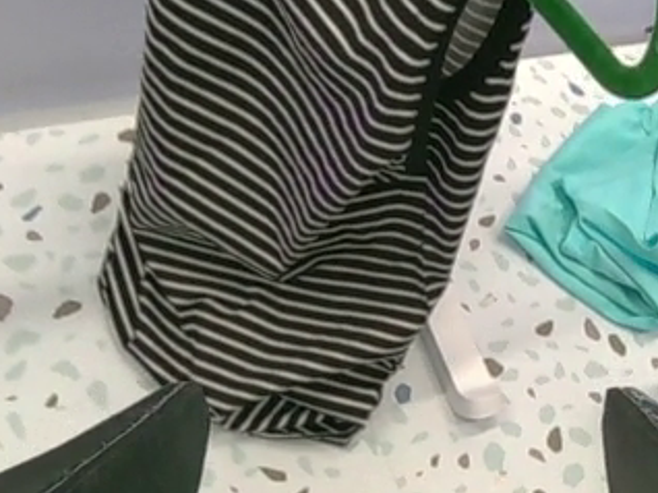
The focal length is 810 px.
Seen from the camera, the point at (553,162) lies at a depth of 28 in.
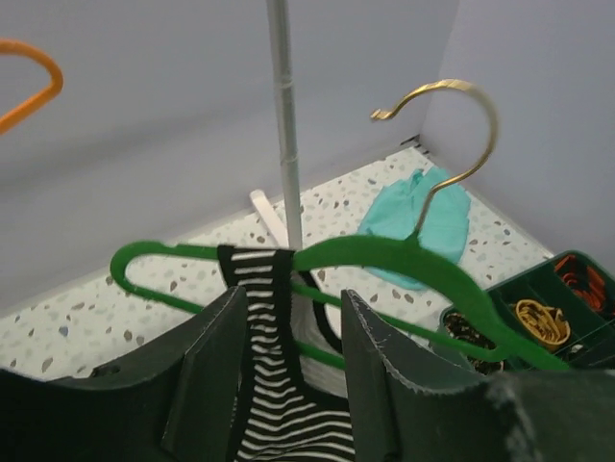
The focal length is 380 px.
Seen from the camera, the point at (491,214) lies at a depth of 31 in.
